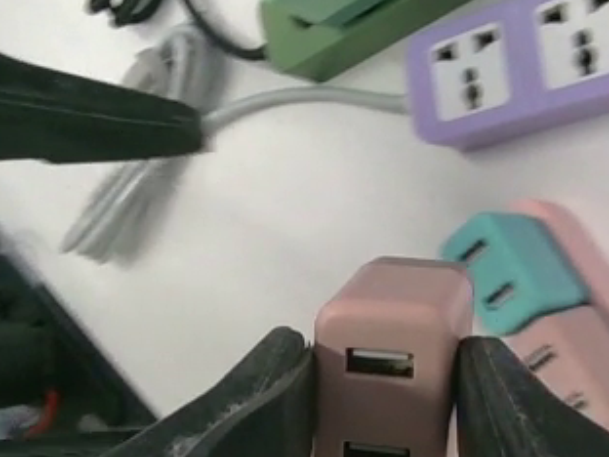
- How far into the scene is pixel [459, 159], counting from the camera? Answer in a sentence.
- Measured from the camera, pixel [459, 159] is 0.344 metres away.
- Which has the larger depth value, pixel [592, 209] or pixel [239, 69]? Answer in a sentence.
- Comparing how far pixel [592, 209] and pixel [239, 69] are from the camera, the farther is pixel [239, 69].
- Tell me which of pixel [451, 83] and pixel [512, 219] is more distant from the lens. Answer in a sentence.
- Of the pair pixel [451, 83] and pixel [512, 219], the one farther out is pixel [451, 83].
- Distance from pixel [406, 319] to pixel [459, 159]? Answer in a sentence.
- The actual distance between pixel [459, 159] and pixel [406, 319] is close to 0.225 metres.
- does pixel [406, 319] sit closer to the lens than pixel [516, 75] does
(Y/N)
- Y
